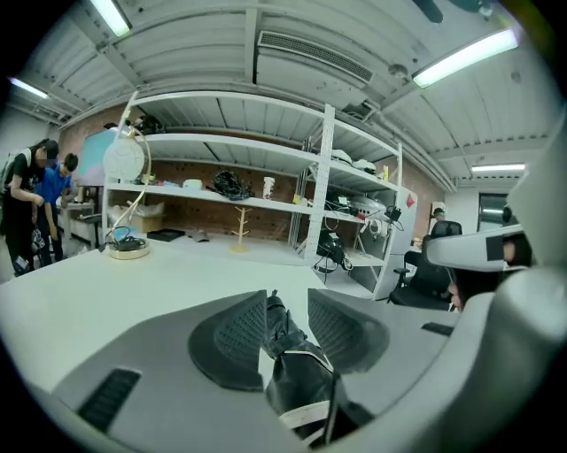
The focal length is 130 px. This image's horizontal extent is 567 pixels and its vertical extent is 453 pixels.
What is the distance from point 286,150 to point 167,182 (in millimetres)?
1001

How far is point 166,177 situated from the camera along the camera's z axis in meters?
1.258

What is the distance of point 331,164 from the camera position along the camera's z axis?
101.4 cm

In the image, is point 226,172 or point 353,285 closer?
point 226,172

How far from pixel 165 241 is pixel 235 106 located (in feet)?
4.218

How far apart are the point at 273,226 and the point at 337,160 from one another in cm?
101.2

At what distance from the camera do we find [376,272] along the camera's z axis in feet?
4.466

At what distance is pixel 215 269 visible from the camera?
0.385 meters

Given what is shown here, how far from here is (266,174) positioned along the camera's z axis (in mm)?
1514

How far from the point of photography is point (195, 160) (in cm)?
126.8

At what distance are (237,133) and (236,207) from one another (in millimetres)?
902

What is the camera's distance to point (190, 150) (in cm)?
100.4

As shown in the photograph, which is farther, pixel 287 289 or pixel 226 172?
pixel 226 172

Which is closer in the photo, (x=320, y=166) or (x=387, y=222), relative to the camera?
(x=320, y=166)

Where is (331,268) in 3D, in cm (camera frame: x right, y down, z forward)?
(38.9, 36.7, 107.2)

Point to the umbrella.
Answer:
[297,372]

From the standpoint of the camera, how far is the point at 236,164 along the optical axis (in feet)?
4.539

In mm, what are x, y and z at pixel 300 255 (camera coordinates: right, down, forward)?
(132, 265, 1162)
